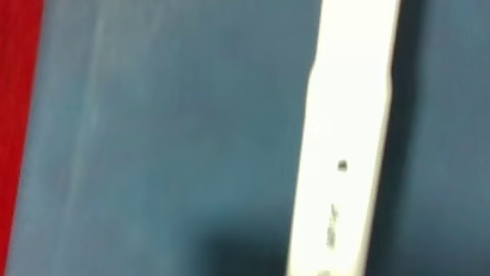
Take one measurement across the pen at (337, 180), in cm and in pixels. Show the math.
Real size ~ 1.6 cm
Endpoints: (298, 176), (377, 186)
Apparent size = sqrt((377 - 298)**2 + (186 - 176)**2) = 80 px
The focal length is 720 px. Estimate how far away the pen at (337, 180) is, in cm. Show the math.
Distance from the camera = focal length * real size / apparent size = 720 * 1.6 / 80 = 14.4 cm
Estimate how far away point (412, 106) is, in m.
0.15
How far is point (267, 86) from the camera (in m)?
0.15
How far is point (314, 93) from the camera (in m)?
0.14
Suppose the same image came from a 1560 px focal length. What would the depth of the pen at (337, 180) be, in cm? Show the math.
Distance from the camera = focal length * real size / apparent size = 1560 * 1.6 / 80 = 31.2 cm
